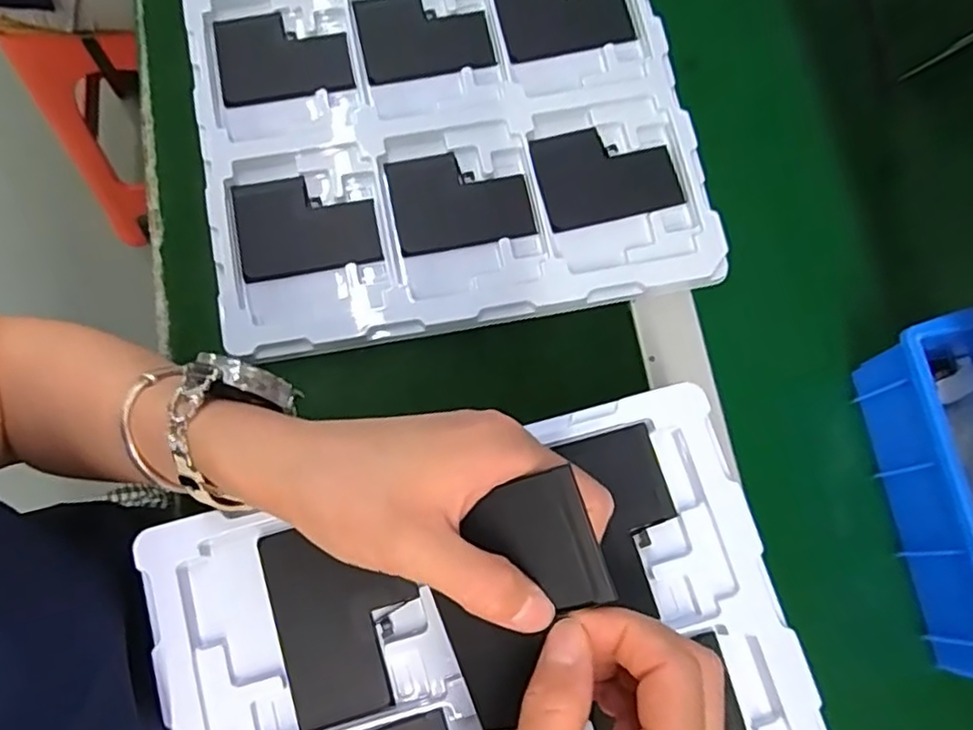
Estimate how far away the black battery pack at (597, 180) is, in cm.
43.4
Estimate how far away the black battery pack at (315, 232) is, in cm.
42.2
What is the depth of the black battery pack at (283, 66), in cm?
45.1
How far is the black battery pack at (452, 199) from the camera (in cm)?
42.9
